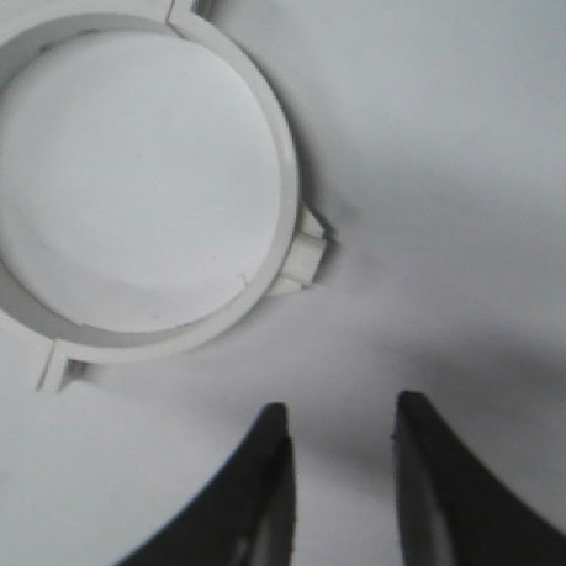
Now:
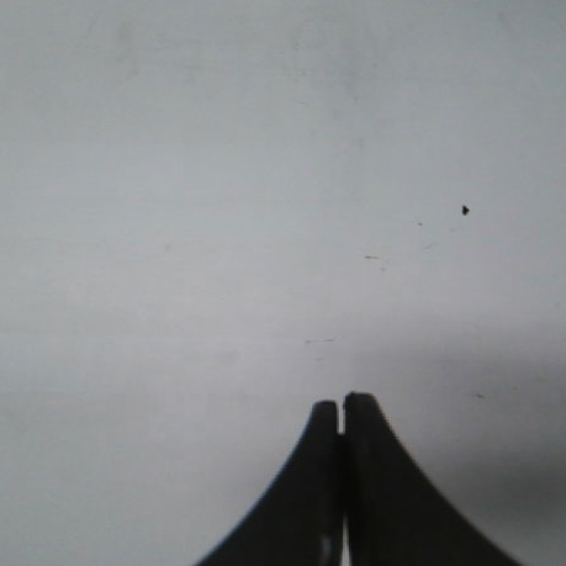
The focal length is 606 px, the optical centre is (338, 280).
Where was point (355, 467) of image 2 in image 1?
on the gripper
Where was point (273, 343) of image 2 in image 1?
out of view
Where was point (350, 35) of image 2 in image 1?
out of view
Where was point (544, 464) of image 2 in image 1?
out of view
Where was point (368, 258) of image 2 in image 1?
out of view
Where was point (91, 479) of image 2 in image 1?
out of view
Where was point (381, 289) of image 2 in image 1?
out of view
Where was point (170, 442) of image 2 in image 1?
out of view
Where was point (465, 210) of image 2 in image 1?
out of view
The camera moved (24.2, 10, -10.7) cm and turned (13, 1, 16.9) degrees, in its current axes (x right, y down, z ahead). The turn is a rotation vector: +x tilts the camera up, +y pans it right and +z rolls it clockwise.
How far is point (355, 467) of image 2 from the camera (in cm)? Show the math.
Match in image 1: it moves with the camera, so can't triangulate
Depth by eye: about 8.9 cm
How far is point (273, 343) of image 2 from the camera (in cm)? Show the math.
Match in image 1: out of view, so can't triangulate
Depth by eye: about 32.1 cm
